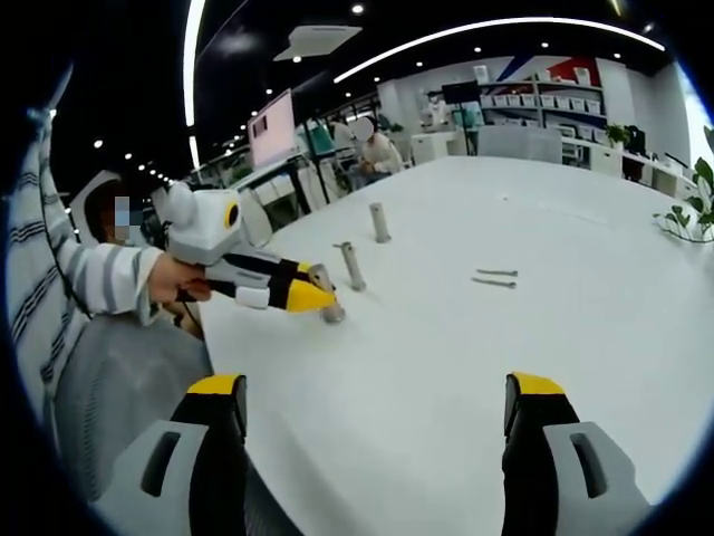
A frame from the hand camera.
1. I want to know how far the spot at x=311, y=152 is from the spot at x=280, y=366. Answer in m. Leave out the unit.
1.955
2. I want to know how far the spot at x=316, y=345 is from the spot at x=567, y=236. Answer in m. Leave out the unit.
0.395
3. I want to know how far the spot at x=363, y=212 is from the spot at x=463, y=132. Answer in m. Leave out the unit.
3.716
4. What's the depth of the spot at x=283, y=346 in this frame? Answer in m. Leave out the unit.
0.244
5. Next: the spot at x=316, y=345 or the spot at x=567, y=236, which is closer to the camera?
spot at x=316, y=345
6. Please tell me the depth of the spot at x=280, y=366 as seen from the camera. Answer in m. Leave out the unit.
0.220
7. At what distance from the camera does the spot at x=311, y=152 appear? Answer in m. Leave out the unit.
1.777
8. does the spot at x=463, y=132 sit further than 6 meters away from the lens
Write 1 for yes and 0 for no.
0
